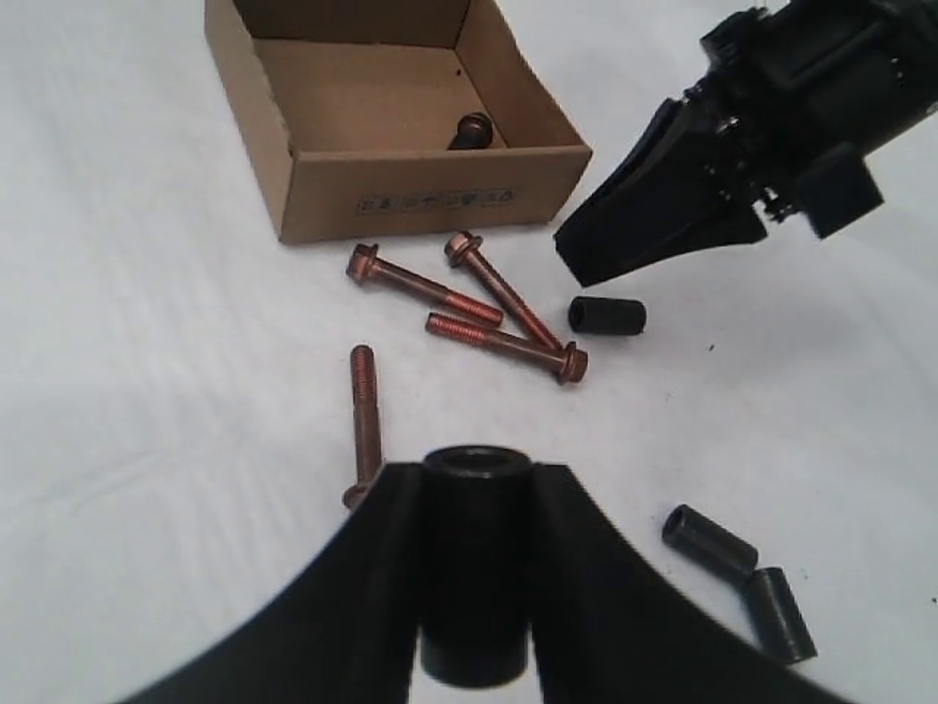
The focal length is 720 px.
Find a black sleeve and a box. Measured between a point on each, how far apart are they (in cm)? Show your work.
Black sleeve: at (477, 585), depth ≈ 10.5 cm
Box: at (427, 192), depth ≈ 33.0 cm
Gap in the image plane ≈ 9.9 cm
Depth gap = 33.0 - 10.5 = 22.5 cm
Total distance = √(gap in the image plane² + depth gap²) = √(9.9² + 22.5²) = 24.6 cm
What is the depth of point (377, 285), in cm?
32.5
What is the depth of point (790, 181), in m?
0.228
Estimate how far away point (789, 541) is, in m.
0.319
